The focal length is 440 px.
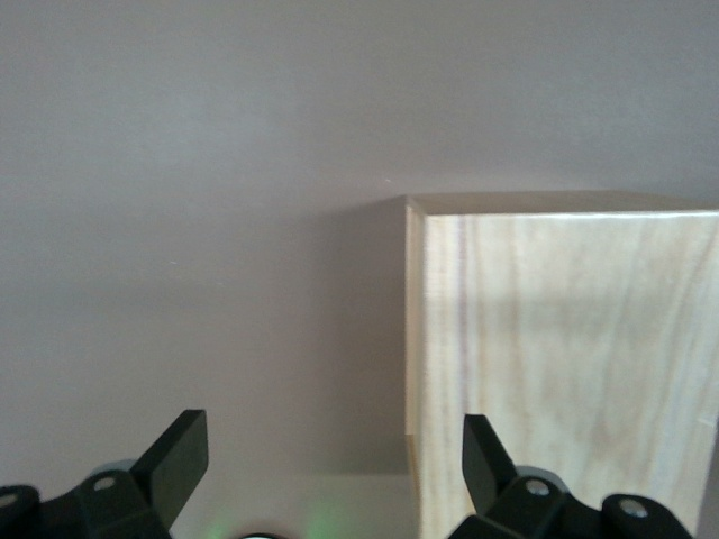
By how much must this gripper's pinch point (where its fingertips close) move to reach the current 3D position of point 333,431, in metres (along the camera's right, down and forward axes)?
(-0.033, 0.166, 0.466)

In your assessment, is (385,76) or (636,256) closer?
(636,256)

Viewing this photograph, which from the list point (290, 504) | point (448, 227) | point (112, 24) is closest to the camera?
point (448, 227)

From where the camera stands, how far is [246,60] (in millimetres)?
511

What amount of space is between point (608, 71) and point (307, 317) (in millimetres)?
474

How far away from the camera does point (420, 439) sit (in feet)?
1.34

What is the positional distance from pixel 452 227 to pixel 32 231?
1.826 feet

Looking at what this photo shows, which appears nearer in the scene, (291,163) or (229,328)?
(291,163)

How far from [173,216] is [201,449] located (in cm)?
47.1

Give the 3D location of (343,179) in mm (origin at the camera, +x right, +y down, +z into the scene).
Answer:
(-25, -119, 542)

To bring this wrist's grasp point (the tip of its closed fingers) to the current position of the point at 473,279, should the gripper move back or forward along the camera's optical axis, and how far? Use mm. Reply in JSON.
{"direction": "forward", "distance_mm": 185}

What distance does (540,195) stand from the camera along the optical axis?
0.51 metres

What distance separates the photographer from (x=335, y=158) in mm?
536

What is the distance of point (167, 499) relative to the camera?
123 mm

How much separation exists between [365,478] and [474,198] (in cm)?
43.9

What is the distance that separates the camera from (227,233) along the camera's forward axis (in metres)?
0.56

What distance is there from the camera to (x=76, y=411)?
635 mm

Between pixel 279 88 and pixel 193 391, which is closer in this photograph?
pixel 279 88

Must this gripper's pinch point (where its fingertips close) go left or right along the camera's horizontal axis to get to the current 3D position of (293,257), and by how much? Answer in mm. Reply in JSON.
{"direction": "left", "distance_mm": 80}

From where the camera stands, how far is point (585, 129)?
52.0 cm

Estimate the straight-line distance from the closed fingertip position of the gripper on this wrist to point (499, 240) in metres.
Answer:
0.23

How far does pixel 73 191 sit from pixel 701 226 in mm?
675

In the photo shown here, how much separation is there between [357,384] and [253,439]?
0.590ft

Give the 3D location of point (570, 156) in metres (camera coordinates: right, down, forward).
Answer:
(0.253, -0.144, 0.528)

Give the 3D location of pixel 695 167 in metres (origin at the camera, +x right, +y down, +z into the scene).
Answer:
(0.408, -0.130, 0.528)

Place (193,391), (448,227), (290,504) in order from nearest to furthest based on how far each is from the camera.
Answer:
(448,227)
(193,391)
(290,504)

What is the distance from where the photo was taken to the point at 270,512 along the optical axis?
66.9cm
